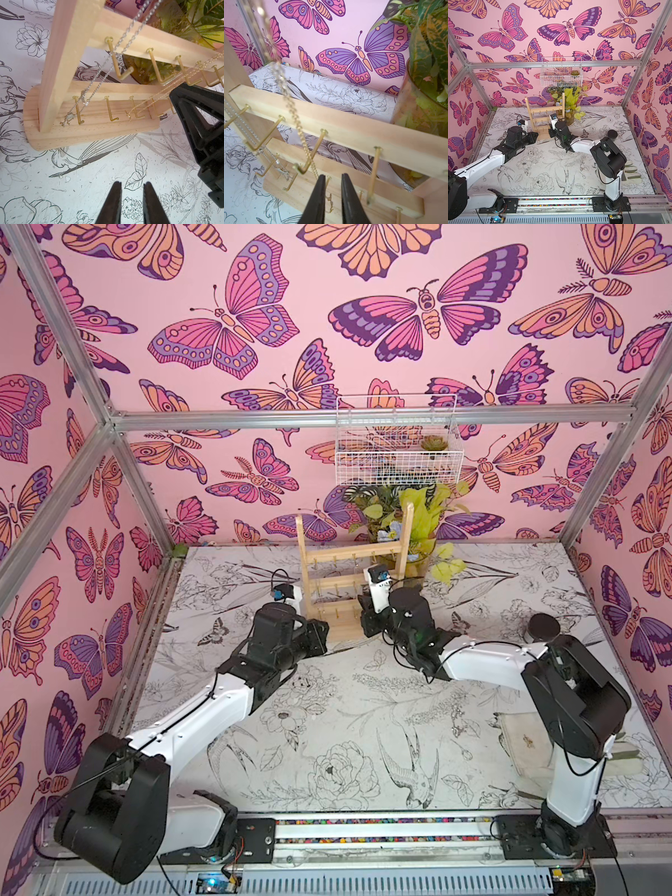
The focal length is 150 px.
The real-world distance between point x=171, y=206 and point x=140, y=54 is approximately 28.7 centimeters.
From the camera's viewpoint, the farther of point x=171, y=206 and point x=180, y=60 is point x=171, y=206.
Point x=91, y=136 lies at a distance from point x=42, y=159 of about 7.0 centimeters.
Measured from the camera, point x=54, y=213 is 20.7 centimeters away.
